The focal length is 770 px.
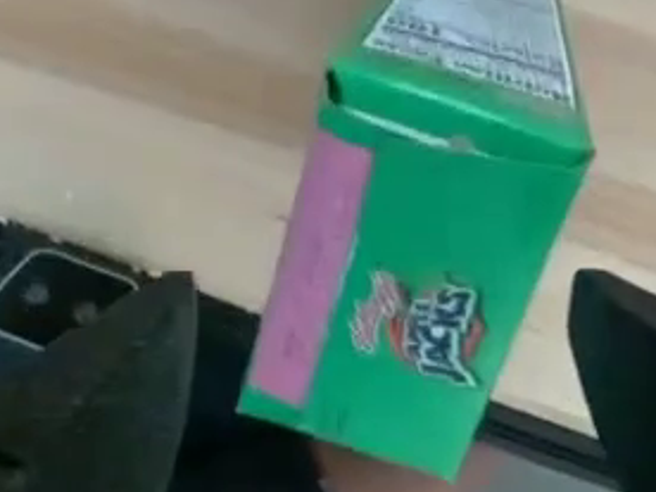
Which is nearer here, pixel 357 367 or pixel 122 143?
pixel 357 367

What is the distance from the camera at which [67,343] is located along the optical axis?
8.4 centimetres

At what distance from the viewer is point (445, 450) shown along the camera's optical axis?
14.9 cm

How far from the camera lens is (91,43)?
0.260 m

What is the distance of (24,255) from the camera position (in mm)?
290

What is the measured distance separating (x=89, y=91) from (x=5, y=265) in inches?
2.79

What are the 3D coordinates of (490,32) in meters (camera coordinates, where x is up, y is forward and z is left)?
(0.044, 0.157, -0.033)

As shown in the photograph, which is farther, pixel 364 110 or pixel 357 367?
pixel 357 367

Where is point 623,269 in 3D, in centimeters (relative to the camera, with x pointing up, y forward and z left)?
(-0.7, 25.0, -9.4)

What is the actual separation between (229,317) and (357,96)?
0.187 metres

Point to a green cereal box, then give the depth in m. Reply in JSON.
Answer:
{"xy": [440, 234], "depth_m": 0.126}

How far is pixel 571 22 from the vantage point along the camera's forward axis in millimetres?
217

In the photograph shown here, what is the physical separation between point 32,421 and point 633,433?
0.066 meters

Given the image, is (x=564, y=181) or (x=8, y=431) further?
(x=564, y=181)

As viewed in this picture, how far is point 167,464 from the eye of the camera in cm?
9.7

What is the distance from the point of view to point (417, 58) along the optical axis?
0.130 metres

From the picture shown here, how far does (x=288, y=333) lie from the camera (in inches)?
5.65

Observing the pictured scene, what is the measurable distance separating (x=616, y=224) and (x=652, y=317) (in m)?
0.164
